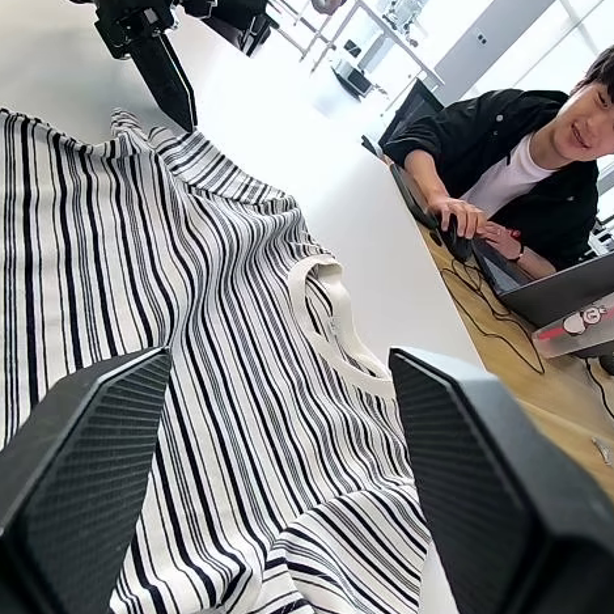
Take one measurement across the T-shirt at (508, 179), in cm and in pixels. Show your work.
Real size ≈ 9.1 cm
Edges: (494, 163), (521, 194)
Apparent size = √((521 - 494)² + (194 - 163)²) = 41 px
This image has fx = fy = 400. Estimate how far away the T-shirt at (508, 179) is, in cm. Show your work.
Distance = focal length × real size / apparent size = 400 × 9.1 / 41 = 88.8 cm
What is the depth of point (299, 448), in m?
0.24
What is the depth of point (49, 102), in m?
0.28
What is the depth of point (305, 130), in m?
0.61
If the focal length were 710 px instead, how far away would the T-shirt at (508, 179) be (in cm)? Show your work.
Distance = focal length × real size / apparent size = 710 × 9.1 / 41 = 157.6 cm
